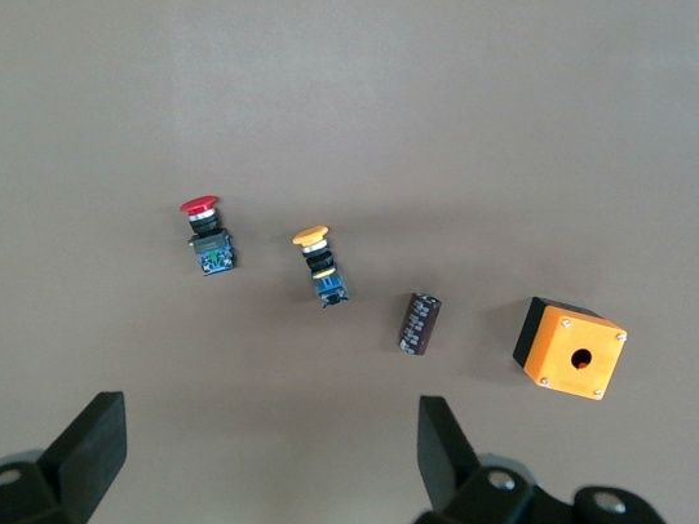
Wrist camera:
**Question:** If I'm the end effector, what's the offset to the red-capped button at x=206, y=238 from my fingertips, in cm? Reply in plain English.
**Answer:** Along the gripper's own axes, the red-capped button at x=206, y=238 is offset from the fingertips by 9.1 centimeters to the left, 0.7 centimeters up and 35.1 centimeters forward.

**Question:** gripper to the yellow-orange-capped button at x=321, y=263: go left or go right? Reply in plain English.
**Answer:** Relative to the end effector, the yellow-orange-capped button at x=321, y=263 falls on the right.

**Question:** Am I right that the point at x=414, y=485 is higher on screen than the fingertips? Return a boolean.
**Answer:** False.

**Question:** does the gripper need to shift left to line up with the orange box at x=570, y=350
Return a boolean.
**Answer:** false

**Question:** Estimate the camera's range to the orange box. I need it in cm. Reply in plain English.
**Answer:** Relative to the camera, the orange box sits at a depth of 49.4 centimeters.

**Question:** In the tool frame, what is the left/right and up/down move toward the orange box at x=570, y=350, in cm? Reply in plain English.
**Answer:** The alignment correction needed for the orange box at x=570, y=350 in gripper coordinates is 27.3 centimeters to the right and 10.1 centimeters down.

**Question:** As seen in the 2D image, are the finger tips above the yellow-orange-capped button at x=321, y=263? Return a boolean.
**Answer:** False.

